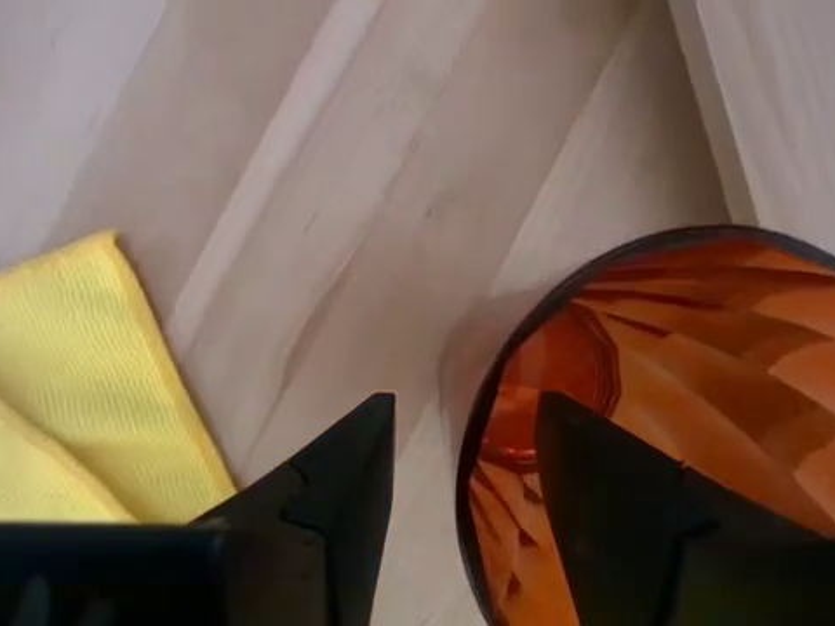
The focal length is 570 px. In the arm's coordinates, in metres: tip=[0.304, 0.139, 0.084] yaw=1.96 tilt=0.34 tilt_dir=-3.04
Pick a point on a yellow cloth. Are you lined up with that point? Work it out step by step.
Yellow cloth: at (47, 329)
Spot straight below the gripper: (421, 366)
Offset right in the picture ≈ -0.126 m
Offset up in the picture ≈ 0.015 m
Picture right, in the arm's axes = (cos(yaw), sin(yaw)) = (cos(1.96), sin(1.96)) = (-0.379, 0.925)
Picture up, in the arm's axes = (-sin(yaw), cos(yaw)) = (-0.925, -0.379)
Move = offset right × picture right + offset up × picture up = -0.126 × (-0.379, 0.925) + 0.015 × (-0.925, -0.379) = (0.034, -0.122) m
New position = tip + move = (0.304, 0.139) + (0.034, -0.122) = (0.338, 0.017) m
Distance to move = √(0.034² + (-0.122)²) = 0.127 m
Lined up (within 0.02 m)? 0.127 ≥ 0.02, so no
